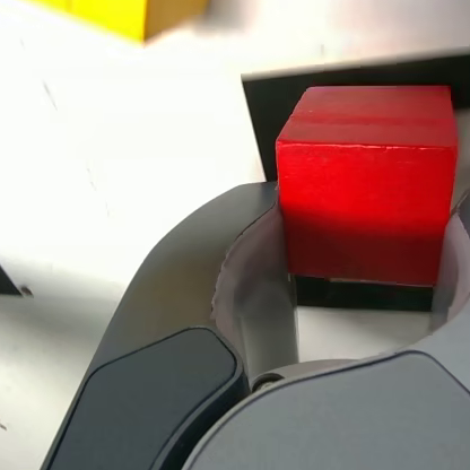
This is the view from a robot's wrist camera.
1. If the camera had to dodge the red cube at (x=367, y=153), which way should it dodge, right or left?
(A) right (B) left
B
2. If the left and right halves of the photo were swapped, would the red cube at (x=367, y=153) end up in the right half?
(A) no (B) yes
A
